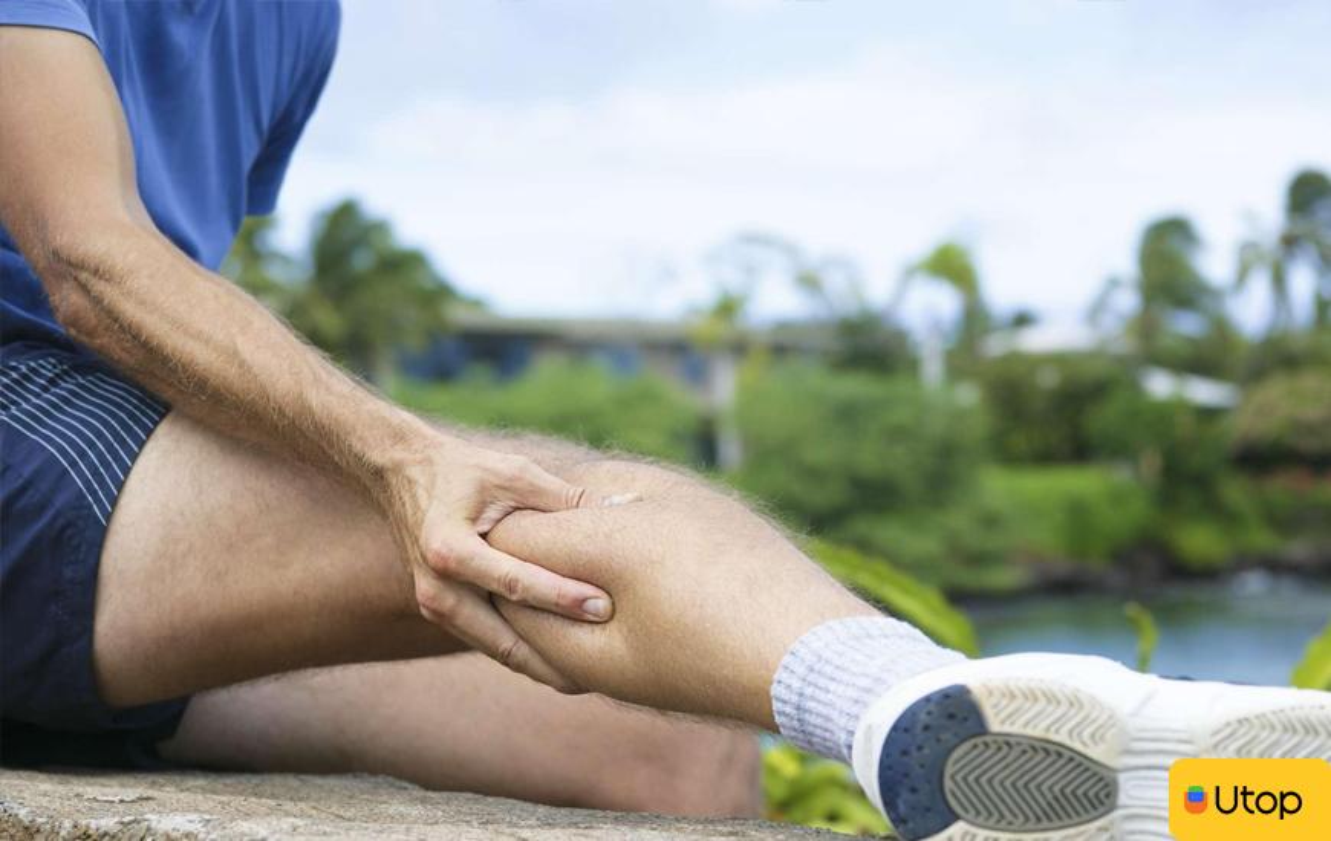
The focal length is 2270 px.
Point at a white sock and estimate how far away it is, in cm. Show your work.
Location: (846, 678)
Opposite edges: (777, 724), (918, 630)
Apparent span = sqrt((918 - 777)^2 + (724 - 630)^2) = 169 px
Real span: about 9.5 cm
Depth = focal length * real span / apparent span = 2270 * 9.5 / 169 = 127.6 cm
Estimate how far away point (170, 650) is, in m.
1.559
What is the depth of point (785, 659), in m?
1.295
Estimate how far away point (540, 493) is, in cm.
144.3
